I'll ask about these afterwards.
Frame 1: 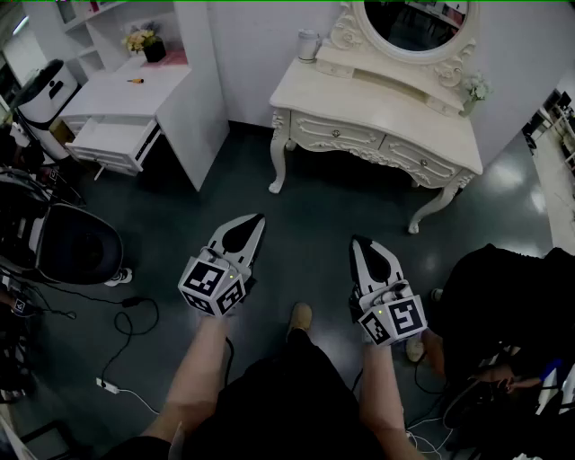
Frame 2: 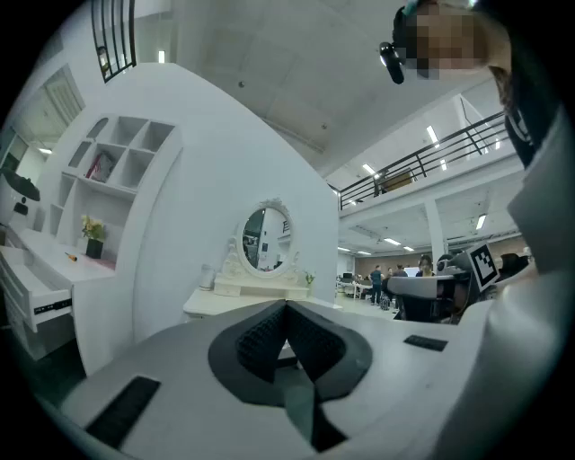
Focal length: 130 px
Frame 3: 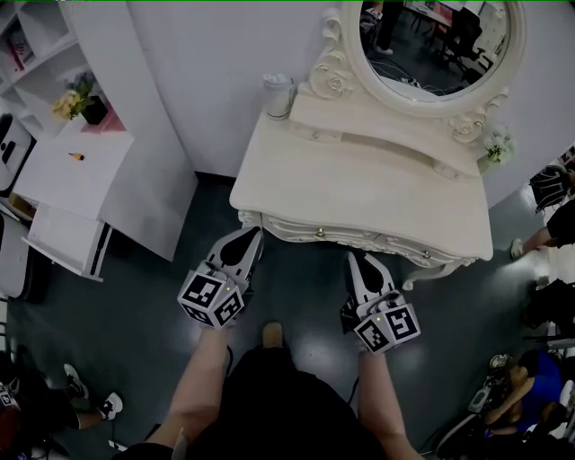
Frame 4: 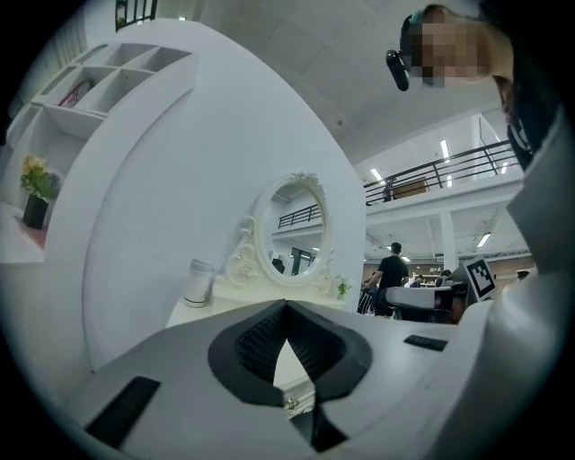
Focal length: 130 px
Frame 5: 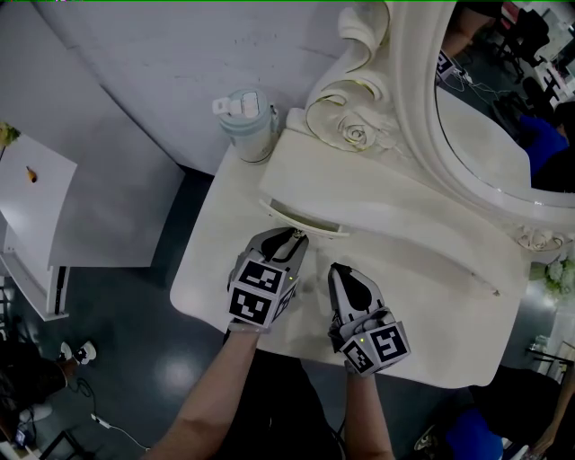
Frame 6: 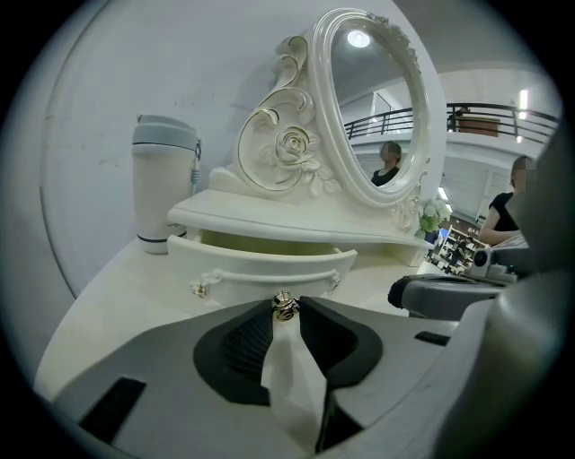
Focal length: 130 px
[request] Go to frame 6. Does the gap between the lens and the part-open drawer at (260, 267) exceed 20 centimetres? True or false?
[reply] false
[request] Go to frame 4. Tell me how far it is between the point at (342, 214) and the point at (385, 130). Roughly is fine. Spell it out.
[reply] four hundred fifty-six centimetres
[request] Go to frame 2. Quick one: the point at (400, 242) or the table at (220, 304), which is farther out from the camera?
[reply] the point at (400, 242)
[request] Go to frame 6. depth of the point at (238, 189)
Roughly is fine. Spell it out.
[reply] twenty-one centimetres
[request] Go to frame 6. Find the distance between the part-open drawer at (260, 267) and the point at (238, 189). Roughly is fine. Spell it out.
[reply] sixteen centimetres
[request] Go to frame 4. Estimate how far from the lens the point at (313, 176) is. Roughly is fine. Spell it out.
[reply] eighty-five centimetres
